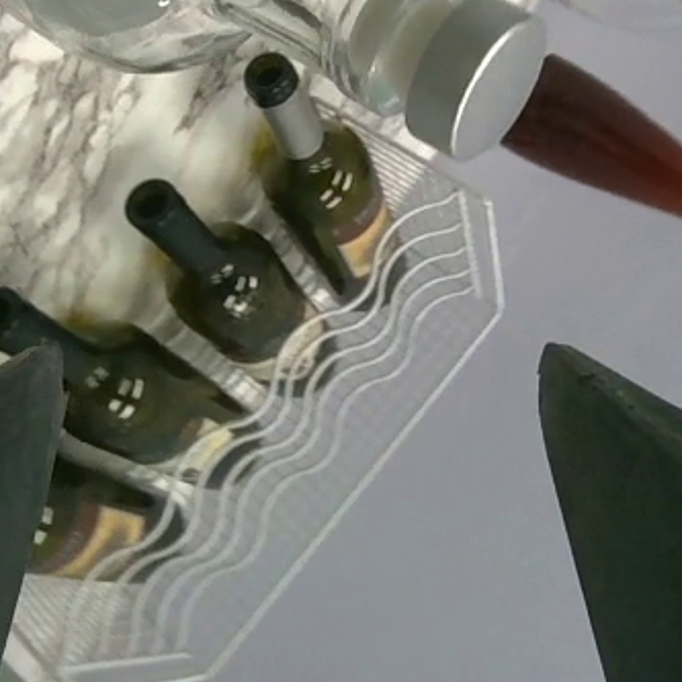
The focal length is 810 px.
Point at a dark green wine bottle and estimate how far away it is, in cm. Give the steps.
Pixel: (318, 177)
Edge pixels: (271, 202), (358, 138)
Apparent size = √((358 − 271)² + (202 − 138)²) = 108 px
Physical size ≈ 7.0 cm
Depth = focal length × physical size / apparent size = 810 × 7.0 / 108 = 52.5 cm
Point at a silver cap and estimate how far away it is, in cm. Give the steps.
Pixel: (478, 70)
Edge pixels: (436, 146), (513, 6)
Apparent size = √((513 − 436)² + (146 − 6)²) = 160 px
Physical size ≈ 3.0 cm
Depth = focal length × physical size / apparent size = 810 × 3.0 / 160 = 15.2 cm
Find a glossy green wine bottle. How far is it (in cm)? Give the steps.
Pixel: (142, 406)
Edge pixels: (71, 433), (144, 332)
Apparent size = √((144 − 71)² + (433 − 332)²) = 125 px
Physical size ≈ 7.1 cm
Depth = focal length × physical size / apparent size = 810 × 7.1 / 125 = 46.0 cm
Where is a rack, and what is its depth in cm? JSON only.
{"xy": [87, 642], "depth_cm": 49.9}
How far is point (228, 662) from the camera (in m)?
0.769
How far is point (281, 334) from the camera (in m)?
0.533
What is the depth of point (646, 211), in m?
0.703
